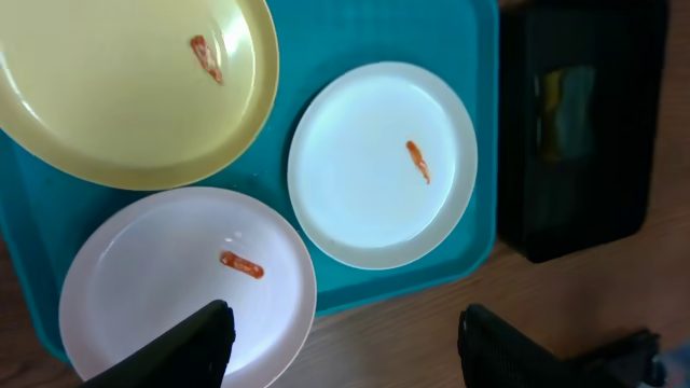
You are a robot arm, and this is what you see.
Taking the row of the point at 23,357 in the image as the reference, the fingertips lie above it.
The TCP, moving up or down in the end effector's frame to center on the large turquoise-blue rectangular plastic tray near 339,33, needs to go 65 mm up.
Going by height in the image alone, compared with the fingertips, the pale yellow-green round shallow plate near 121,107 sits higher.
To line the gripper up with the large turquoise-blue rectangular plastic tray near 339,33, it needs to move 6 mm left.
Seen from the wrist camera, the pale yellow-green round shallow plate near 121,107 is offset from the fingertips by 162 mm left.
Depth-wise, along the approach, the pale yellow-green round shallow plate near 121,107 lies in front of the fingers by 181 mm.
